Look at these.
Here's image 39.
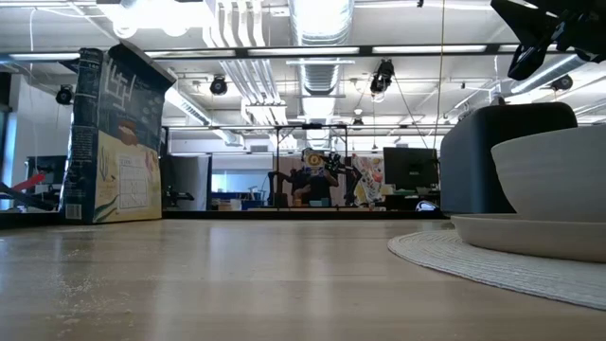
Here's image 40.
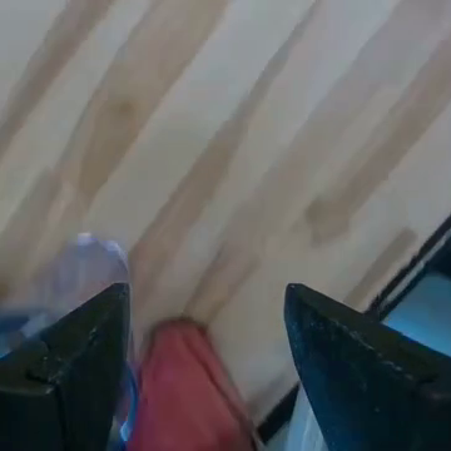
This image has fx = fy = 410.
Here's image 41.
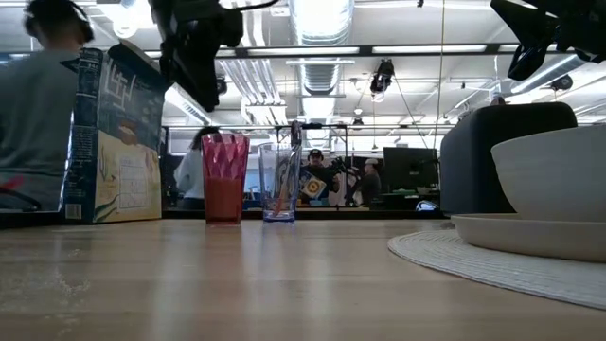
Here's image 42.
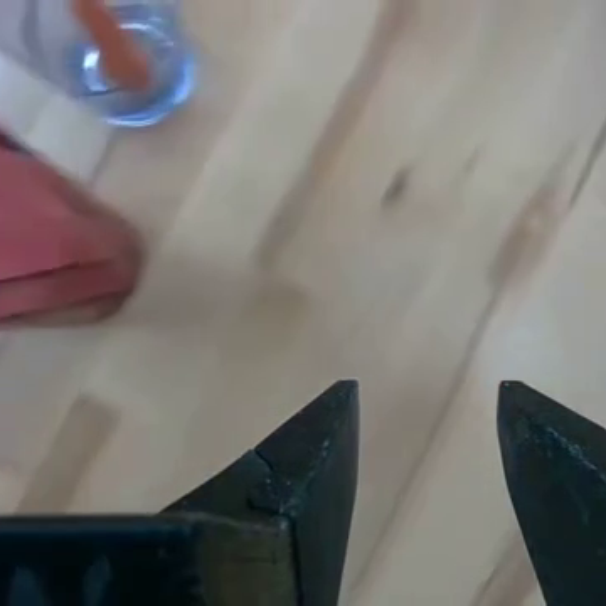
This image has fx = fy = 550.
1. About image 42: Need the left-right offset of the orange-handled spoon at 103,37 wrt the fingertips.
Left by 13.2 centimeters
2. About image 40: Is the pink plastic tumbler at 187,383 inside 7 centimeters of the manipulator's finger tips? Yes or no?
No
